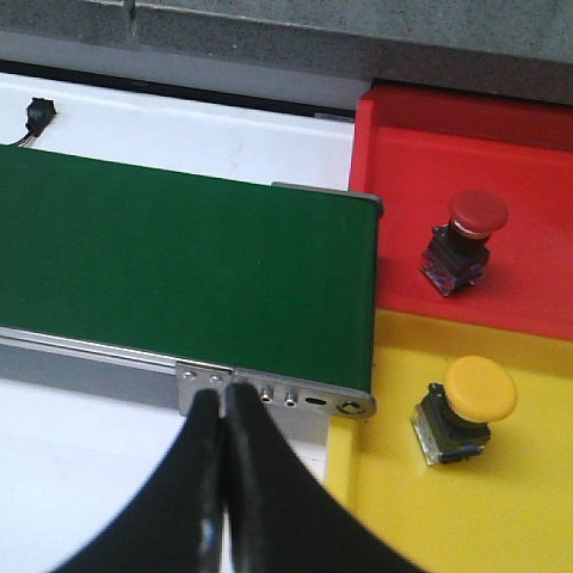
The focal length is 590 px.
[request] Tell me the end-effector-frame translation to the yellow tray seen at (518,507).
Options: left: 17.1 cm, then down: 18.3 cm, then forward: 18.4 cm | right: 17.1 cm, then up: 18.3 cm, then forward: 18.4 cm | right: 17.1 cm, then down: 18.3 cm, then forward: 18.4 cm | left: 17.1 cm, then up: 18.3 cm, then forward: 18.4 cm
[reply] right: 17.1 cm, then down: 18.3 cm, then forward: 18.4 cm
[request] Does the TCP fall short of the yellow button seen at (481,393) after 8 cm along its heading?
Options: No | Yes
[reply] Yes
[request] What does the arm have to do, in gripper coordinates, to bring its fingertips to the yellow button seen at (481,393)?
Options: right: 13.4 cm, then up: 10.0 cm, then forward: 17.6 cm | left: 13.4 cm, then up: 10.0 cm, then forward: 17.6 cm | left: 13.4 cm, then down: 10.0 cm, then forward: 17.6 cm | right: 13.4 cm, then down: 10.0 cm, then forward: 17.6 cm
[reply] right: 13.4 cm, then down: 10.0 cm, then forward: 17.6 cm
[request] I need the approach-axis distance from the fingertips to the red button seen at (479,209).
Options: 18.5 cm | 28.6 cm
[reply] 28.6 cm
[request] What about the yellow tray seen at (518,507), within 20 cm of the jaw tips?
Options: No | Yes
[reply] No
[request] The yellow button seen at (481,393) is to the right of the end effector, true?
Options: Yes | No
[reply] Yes
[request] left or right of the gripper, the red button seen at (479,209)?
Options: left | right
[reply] right
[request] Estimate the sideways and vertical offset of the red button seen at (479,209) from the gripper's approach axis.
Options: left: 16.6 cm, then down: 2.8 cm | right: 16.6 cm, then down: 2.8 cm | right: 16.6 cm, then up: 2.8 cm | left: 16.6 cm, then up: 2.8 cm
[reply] right: 16.6 cm, then down: 2.8 cm
